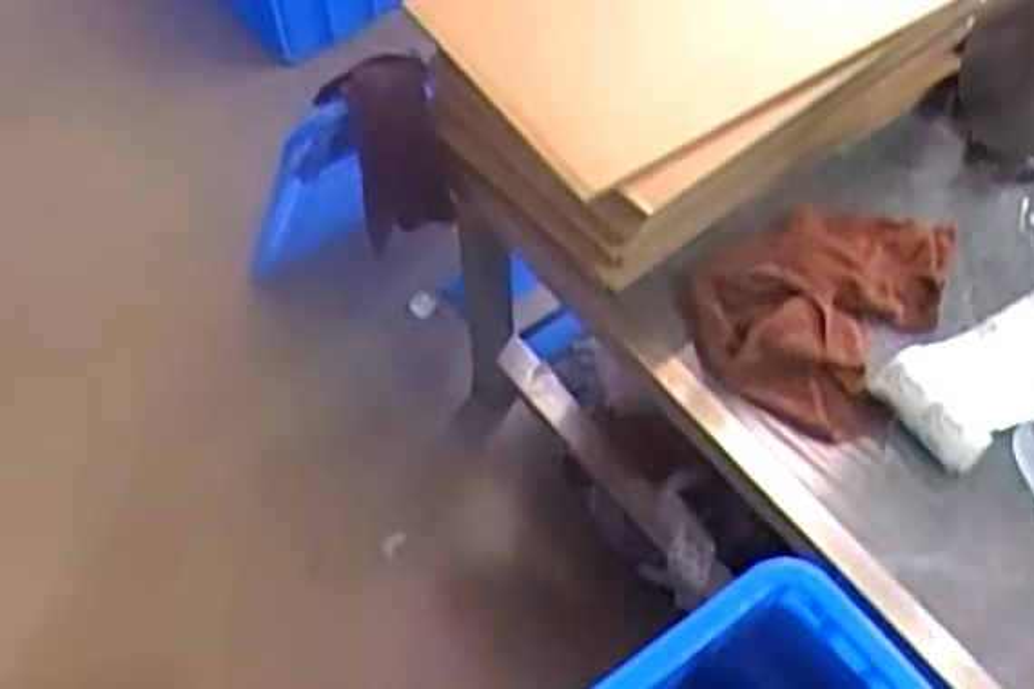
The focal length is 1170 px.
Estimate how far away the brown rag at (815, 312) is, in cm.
92.1
